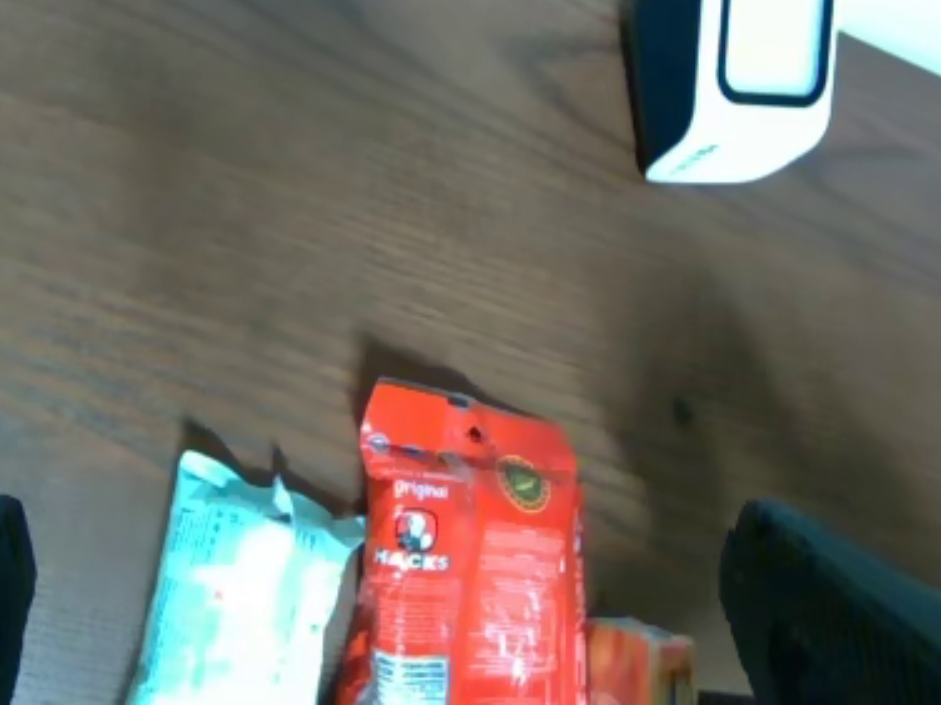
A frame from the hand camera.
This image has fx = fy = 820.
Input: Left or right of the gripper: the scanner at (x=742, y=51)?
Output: right
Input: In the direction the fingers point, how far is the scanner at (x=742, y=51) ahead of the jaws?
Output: 33.0 cm
